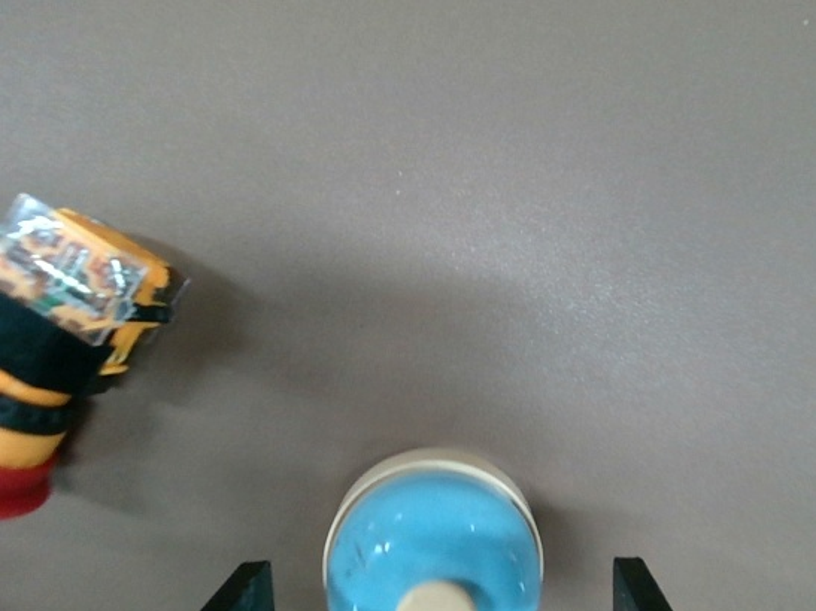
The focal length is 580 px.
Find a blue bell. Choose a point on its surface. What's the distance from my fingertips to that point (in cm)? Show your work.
Where the fingertips would meet: pixel (442, 569), depth ≈ 16.4 cm
Blue bell: pixel (431, 584), depth ≈ 13.6 cm
Forward = object depth - fingertip depth = 13.6 - 16.4 = -2.8 cm
Right of the fingertips ≈ -0.1 cm
Down from the fingertips ≈ -0.6 cm
Total distance = √(forward² + right² + down²) = √((-2.8)² + (-0.1)² + (-0.6)²) = 2.9 cm
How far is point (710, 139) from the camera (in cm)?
17.1
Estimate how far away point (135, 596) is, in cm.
17.3
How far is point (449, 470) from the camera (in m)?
0.164
